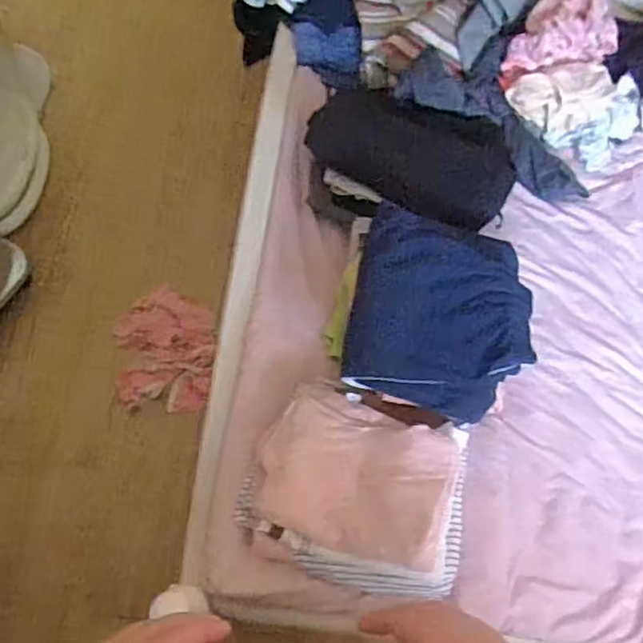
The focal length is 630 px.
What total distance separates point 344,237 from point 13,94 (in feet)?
3.081

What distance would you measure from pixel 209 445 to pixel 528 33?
0.881m

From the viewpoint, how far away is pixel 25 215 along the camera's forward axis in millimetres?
1429

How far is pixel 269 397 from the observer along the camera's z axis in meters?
0.913

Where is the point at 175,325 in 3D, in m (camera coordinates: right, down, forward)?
(-0.311, 0.008, 1.343)

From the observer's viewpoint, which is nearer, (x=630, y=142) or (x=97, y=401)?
(x=630, y=142)

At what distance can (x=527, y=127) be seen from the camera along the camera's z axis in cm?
117.0

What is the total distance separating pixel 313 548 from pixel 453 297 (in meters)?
0.372

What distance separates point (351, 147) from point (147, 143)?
2.527 ft

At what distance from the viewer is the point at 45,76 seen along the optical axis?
1590mm

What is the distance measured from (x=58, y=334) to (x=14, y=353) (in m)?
0.095

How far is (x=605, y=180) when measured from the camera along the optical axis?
1149mm

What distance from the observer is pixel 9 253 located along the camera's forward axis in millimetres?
1317

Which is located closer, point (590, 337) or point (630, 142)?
point (590, 337)

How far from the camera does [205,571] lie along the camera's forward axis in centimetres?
81.7

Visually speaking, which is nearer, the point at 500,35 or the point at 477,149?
the point at 477,149

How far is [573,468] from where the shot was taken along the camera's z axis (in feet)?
3.017

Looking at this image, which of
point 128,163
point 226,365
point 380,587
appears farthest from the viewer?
point 128,163

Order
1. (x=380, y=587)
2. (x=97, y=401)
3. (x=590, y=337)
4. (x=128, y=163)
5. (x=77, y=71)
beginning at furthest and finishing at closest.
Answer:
(x=77, y=71)
(x=128, y=163)
(x=97, y=401)
(x=590, y=337)
(x=380, y=587)

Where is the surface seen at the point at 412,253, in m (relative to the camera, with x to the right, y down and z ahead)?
(0.124, -0.093, 0.864)

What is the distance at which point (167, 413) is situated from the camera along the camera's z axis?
131.0cm

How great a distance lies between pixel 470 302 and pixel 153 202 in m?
0.976

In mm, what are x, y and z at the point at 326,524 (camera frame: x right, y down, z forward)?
(7, 258, 802)
